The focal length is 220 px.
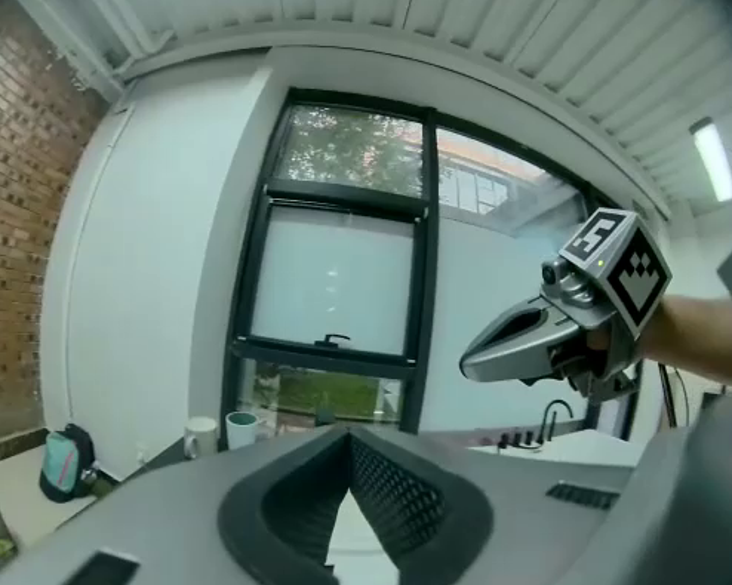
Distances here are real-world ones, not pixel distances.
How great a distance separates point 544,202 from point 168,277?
122.82 inches

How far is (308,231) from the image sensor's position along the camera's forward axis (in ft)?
5.070

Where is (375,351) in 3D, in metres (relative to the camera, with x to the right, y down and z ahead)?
(0.066, 0.394, 1.452)

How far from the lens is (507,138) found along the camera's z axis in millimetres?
1911

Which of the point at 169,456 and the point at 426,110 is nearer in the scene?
the point at 169,456

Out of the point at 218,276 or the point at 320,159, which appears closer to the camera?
the point at 218,276

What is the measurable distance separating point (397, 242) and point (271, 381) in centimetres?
131.4

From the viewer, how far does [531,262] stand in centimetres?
170.8

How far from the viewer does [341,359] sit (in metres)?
1.345

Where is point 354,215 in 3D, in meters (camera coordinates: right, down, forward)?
(-0.078, -0.564, 1.597)

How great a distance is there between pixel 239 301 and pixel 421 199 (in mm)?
1483

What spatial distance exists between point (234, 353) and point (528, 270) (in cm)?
232.6

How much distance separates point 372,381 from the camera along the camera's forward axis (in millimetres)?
1419

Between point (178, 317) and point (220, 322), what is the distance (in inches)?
11.34

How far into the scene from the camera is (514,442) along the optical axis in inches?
51.36

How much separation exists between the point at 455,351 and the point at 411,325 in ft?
1.254

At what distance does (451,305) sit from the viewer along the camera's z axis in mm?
1549

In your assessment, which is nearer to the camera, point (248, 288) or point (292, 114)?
point (248, 288)

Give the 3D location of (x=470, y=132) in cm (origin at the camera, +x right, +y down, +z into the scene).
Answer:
(101.9, -156.2, 185.2)

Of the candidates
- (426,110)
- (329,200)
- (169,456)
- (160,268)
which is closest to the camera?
(169,456)

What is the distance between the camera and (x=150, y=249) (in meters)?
1.005

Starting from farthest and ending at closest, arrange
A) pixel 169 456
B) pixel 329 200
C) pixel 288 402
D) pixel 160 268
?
pixel 329 200 → pixel 288 402 → pixel 160 268 → pixel 169 456

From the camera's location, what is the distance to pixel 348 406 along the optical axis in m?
1.382
